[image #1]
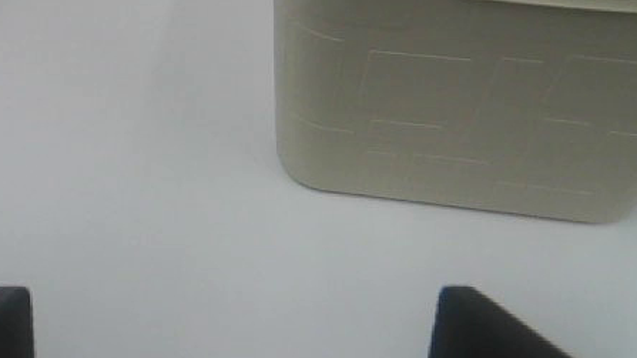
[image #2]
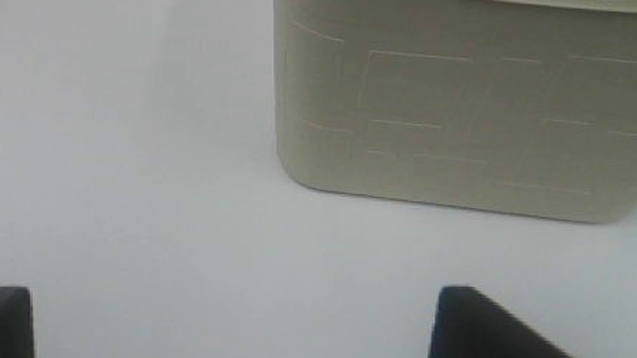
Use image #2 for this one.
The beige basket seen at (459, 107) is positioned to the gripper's right.
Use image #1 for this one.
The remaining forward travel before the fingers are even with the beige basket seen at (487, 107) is 227 mm.
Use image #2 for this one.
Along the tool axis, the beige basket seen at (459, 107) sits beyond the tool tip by 230 mm.
